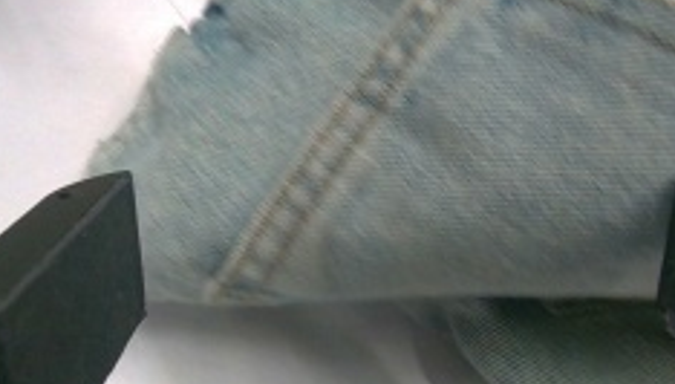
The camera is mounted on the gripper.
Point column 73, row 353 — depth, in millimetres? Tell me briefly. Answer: Roughly 76 millimeters.
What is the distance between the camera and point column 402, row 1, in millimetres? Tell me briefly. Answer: Depth: 127 millimeters.
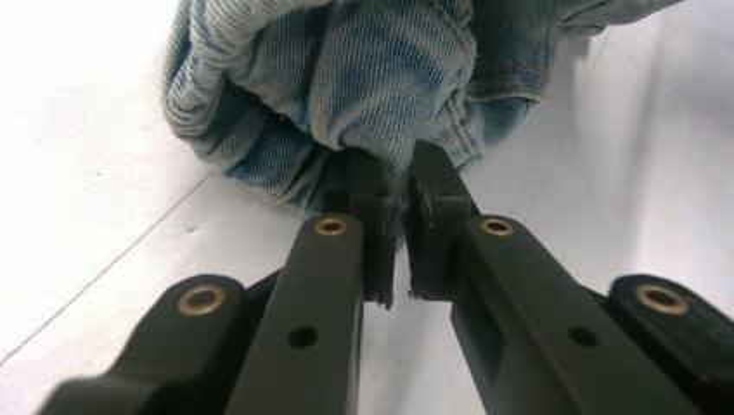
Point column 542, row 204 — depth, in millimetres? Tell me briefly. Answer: Roughly 145 millimeters.
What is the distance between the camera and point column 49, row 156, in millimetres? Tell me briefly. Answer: Depth: 102 millimeters.
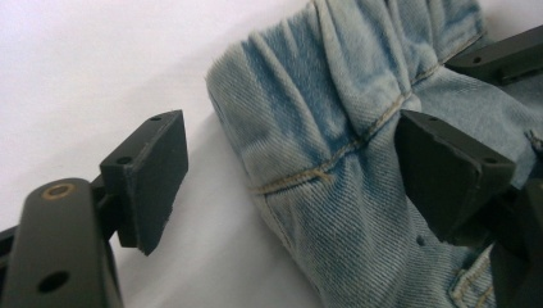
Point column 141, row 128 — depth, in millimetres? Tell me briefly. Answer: Roughly 88 millimeters.
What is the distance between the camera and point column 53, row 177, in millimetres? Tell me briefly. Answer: Depth: 108 millimeters.
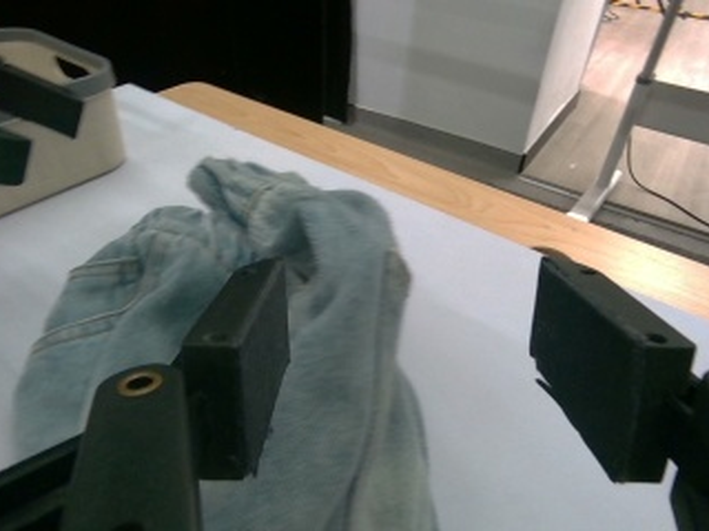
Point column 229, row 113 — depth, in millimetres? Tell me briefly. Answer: Roughly 595 millimeters.
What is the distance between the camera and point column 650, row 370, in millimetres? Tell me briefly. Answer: Depth: 68 millimeters.
